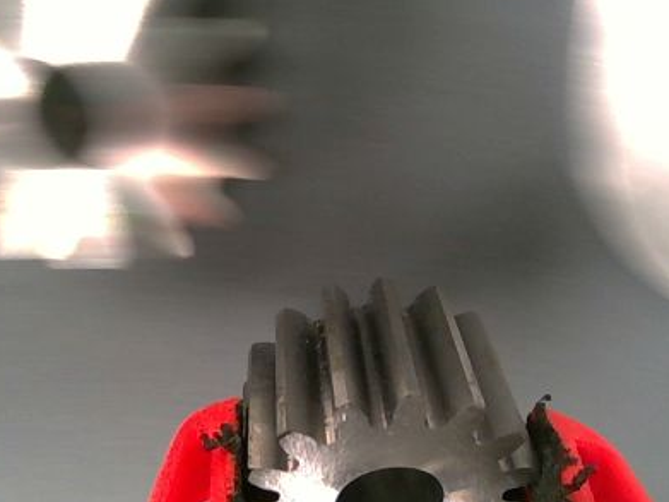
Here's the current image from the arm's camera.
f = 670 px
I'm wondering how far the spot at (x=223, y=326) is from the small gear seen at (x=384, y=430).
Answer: 7.6 cm.
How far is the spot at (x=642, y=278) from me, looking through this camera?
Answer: 15.7 cm.
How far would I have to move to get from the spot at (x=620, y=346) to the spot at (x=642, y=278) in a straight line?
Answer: 2.1 cm.
